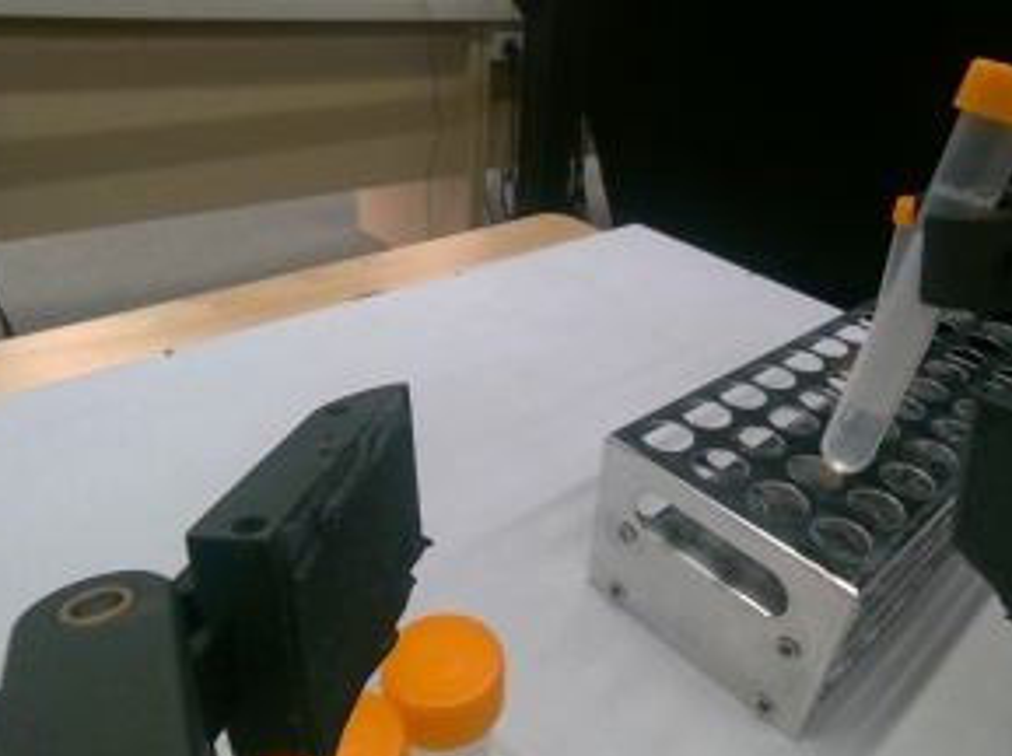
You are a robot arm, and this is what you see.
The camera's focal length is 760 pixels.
Find the true width of the orange cap at x=446, y=659. Use meters. Just the number. 0.019
Of the perforated metal rack at x=765, y=554 and the orange cap at x=446, y=659, which one is farther from the camera? perforated metal rack
I'm wondering how far the orange cap at x=446, y=659 is from the perforated metal rack at x=765, y=554. Use meters. Just the number. 0.134
